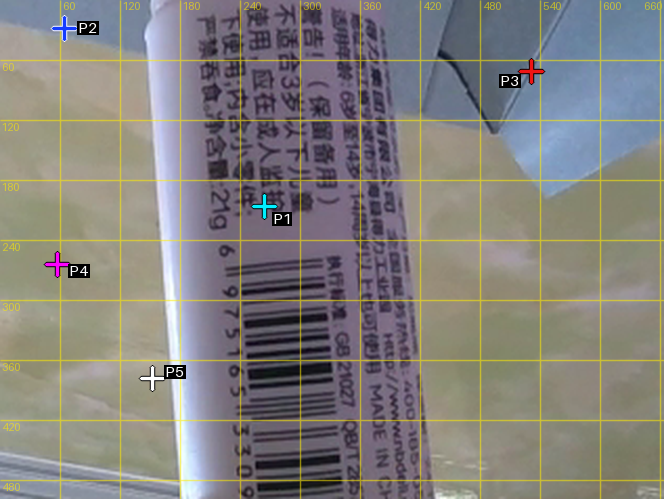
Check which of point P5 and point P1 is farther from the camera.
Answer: Point P5.
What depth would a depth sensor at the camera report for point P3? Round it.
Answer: 6 inches.
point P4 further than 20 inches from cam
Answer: Nope.
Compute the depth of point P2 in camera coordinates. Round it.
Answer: 6 inches.
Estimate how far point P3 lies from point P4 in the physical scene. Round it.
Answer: 5 inches.
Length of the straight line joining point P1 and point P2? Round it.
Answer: 4 inches.
